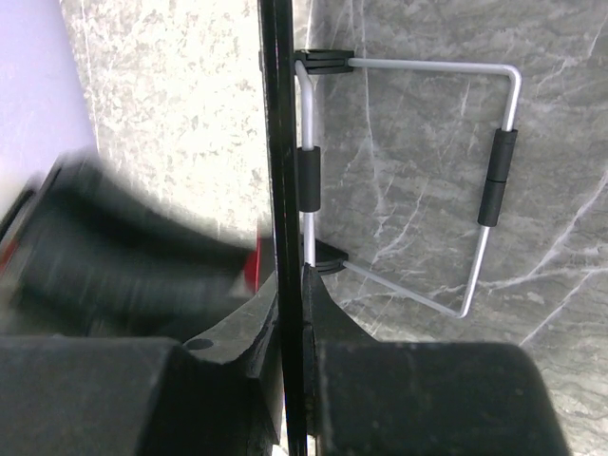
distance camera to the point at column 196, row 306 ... 18 cm
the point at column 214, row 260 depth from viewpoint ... 20 cm
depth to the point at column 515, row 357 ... 3 cm
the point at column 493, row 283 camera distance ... 23 cm
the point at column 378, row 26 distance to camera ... 22 cm
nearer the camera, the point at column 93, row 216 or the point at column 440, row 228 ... the point at column 93, row 216
